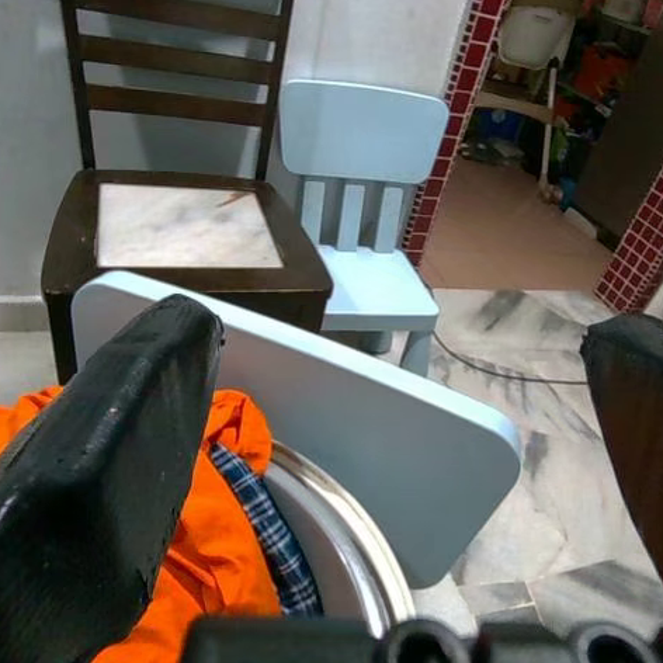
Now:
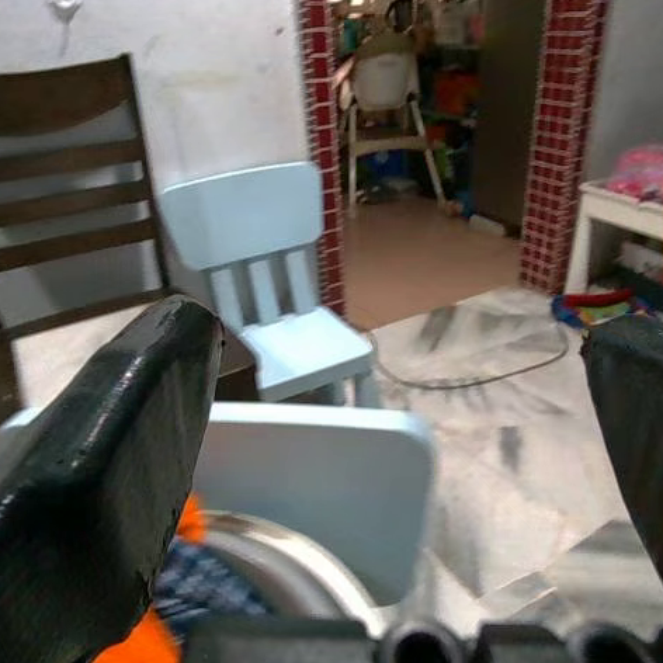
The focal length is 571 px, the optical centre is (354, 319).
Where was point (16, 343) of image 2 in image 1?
[102, 188]
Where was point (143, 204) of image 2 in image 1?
[264, 88]
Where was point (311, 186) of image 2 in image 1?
[436, 126]
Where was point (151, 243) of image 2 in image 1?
[257, 131]
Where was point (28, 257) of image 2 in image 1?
[138, 106]
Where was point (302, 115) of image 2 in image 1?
[453, 48]
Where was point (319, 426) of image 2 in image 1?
[411, 397]
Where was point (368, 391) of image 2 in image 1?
[420, 351]
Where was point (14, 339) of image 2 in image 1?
[102, 183]
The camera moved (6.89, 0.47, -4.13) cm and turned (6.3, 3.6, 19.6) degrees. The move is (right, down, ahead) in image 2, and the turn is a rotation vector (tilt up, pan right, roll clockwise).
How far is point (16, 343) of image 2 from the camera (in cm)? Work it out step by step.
In image 1: (102, 188)
Lens distortion: small
Corrected for the turn = (102, 188) rotated by (-6.3, -3.6, -19.6) degrees = (42, 348)
Shift in x = 42 - 16 = 26 px
Pixels from centre = 42 - 354 = -312 px
Depth = (focal length * move right - pixels from centre * move ahead) / shift = (571 * 6.89 - (-312) * (-4.13)) / 26 = (3934.19 - 1288.56) / 26 = 2645.63 / 26 = 101.8 cm
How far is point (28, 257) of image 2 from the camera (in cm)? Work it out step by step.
In image 1: (138, 106)
Lens distortion: small
Corrected for the turn = (138, 106) rotated by (-6.3, -3.6, -19.6) degrees = (54, 258)
Shift in x = 54 - 28 = 26 px
Pixels from centre = 54 - 354 = -300 px
Depth = (focal length * move right - pixels from centre * move ahead) / shift = (571 * 6.89 - (-300) * (-4.13)) / 26 = (3934.19 - 1239) / 26 = 2695.19 / 26 = 103.7 cm
